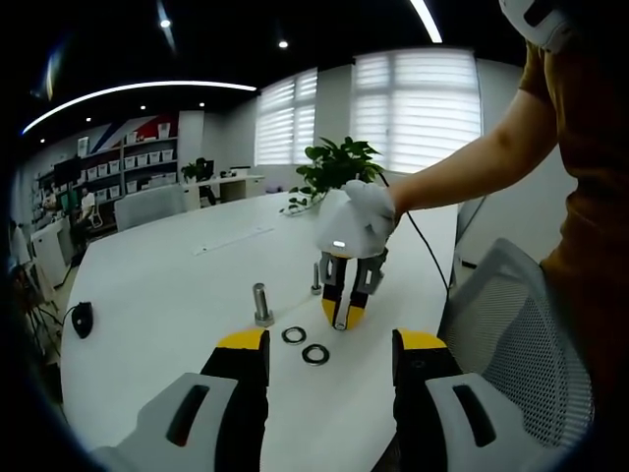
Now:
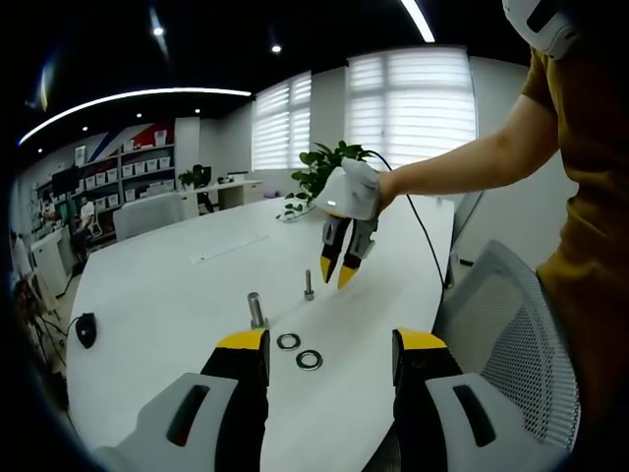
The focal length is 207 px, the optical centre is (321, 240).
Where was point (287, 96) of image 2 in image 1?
[292, 92]
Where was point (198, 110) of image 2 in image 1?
[202, 104]
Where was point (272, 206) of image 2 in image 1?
[276, 201]
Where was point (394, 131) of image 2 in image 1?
[399, 130]
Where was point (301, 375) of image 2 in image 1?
[306, 370]
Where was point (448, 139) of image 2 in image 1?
[453, 139]
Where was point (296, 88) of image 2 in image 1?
[301, 85]
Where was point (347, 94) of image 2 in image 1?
[353, 92]
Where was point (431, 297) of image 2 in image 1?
[437, 295]
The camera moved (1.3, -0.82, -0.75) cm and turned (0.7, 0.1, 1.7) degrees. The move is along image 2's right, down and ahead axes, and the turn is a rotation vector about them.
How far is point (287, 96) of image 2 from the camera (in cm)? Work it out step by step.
Match in image 1: (292, 92)
Lens distortion: too large to triangulate
Estimated depth ≈ 301.4 cm
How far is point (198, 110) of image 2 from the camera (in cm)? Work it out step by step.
Match in image 1: (202, 104)
Lens distortion: too large to triangulate
Estimated depth ≈ 381.8 cm
